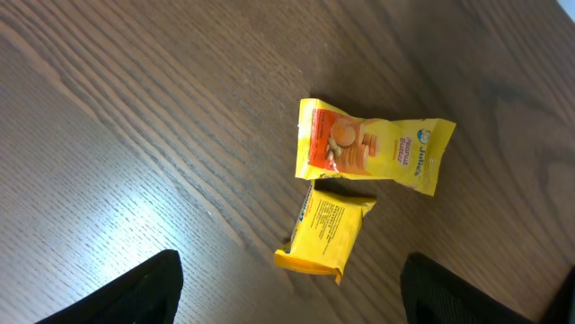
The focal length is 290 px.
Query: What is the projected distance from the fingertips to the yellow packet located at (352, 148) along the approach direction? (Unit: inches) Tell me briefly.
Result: Roughly 5.5 inches ahead of the tips.
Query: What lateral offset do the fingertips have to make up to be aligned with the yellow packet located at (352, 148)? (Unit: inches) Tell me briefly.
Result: It's 2.0 inches right.
